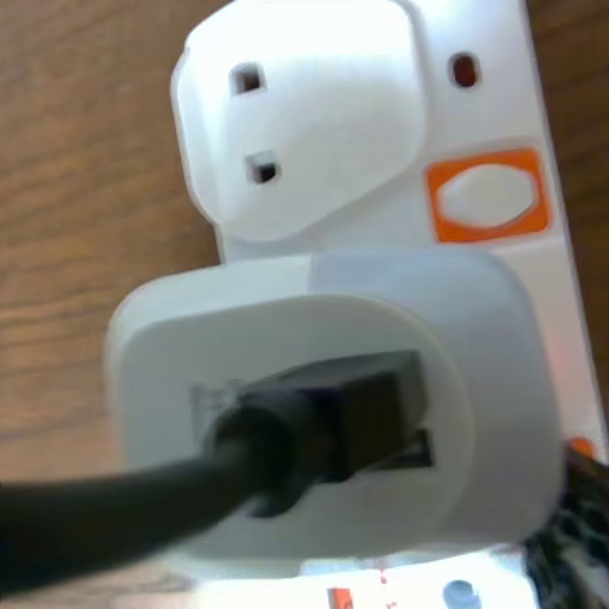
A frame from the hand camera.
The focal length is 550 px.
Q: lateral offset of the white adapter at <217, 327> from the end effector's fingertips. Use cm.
0.3 cm to the left
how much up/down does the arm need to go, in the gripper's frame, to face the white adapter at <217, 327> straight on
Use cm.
3.4 cm up
